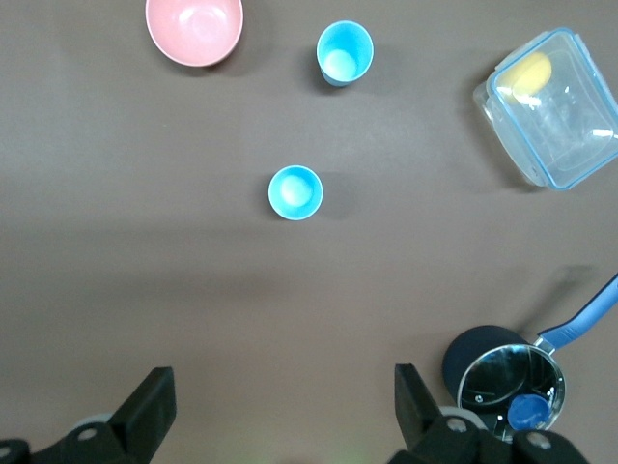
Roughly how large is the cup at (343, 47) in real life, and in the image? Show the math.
True size ~ 8.4 cm
Edge pixels: (333, 23), (356, 79)
Size in the image = sqrt((356 - 333)**2 + (79 - 23)**2) = 61 px
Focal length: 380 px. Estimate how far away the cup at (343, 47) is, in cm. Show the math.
Depth = focal length * true size / size in the image = 380 * 8.4 / 61 = 52.3 cm
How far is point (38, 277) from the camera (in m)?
0.63
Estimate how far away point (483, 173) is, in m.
0.61
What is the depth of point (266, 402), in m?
0.67
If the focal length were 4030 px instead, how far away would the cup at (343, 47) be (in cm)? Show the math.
Depth = focal length * true size / size in the image = 4030 * 8.4 / 61 = 555.0 cm
